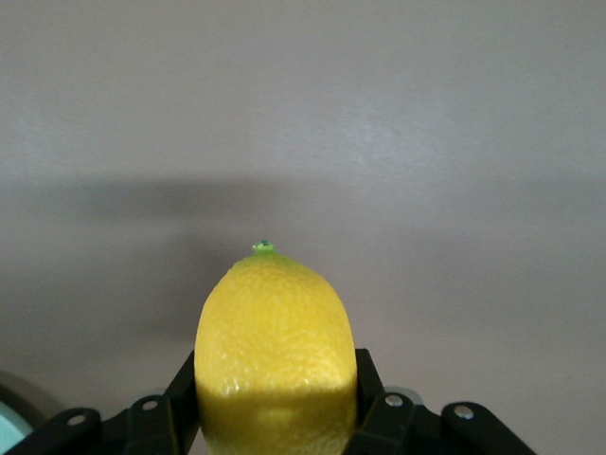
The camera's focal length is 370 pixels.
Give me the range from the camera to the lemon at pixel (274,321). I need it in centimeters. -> I'd say 12.8cm.
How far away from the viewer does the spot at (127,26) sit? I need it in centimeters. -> The spot at (127,26) sits about 24.6cm away.
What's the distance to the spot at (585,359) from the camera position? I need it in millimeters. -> It's 306mm away.
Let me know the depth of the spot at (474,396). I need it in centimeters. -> Looks like 30.8cm.
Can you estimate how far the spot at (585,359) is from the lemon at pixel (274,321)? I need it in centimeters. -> Just about 31.4cm.
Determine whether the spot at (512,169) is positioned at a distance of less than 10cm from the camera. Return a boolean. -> false
